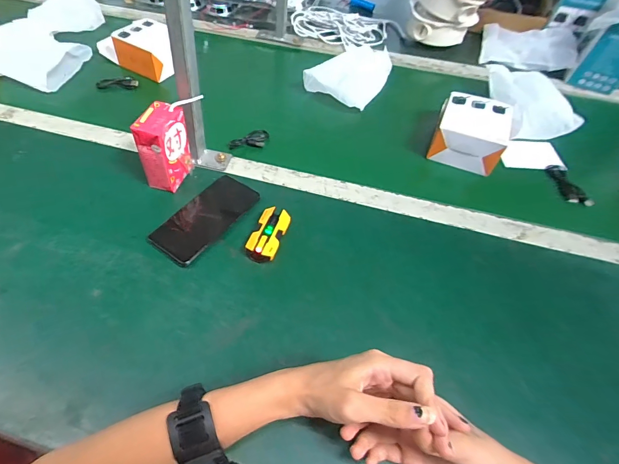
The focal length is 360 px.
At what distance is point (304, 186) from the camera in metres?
0.55

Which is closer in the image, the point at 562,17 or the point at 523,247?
the point at 523,247

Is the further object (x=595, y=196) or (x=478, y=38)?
(x=478, y=38)

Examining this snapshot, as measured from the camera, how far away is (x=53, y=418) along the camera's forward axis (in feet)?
1.03

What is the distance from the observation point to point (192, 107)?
0.47 m

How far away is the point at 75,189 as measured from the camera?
0.52 meters

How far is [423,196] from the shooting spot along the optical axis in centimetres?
80.1

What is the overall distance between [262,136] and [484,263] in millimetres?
394

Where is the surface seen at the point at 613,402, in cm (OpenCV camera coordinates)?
(30.9, 17.7, 40.9)

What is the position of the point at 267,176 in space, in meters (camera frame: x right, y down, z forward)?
(-0.069, -0.087, 0.553)

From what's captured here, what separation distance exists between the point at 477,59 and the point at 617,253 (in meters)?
0.53

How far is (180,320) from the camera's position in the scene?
402 mm

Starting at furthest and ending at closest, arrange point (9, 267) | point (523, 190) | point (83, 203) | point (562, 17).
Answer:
point (562, 17) > point (523, 190) > point (83, 203) > point (9, 267)

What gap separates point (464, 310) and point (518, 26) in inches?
30.49

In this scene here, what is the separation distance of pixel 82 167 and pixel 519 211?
0.78 m

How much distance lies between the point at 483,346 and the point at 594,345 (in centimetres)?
14.3

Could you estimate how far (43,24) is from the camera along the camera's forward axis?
0.71 m

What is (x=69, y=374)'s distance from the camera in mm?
343

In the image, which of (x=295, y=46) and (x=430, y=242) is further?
(x=295, y=46)

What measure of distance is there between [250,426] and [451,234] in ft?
1.20

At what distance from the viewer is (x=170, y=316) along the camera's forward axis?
1.324 ft

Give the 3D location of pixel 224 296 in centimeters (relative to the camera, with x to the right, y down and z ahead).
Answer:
(-10.5, 7.9, 42.4)

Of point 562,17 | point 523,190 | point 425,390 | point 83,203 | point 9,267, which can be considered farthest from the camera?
point 562,17
